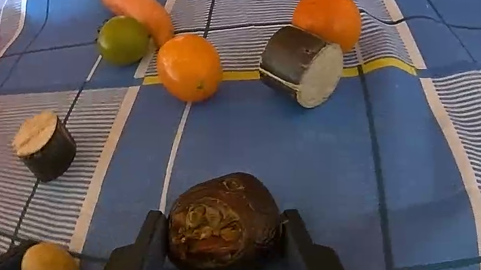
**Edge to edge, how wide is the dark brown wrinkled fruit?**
About 4.0 centimetres.

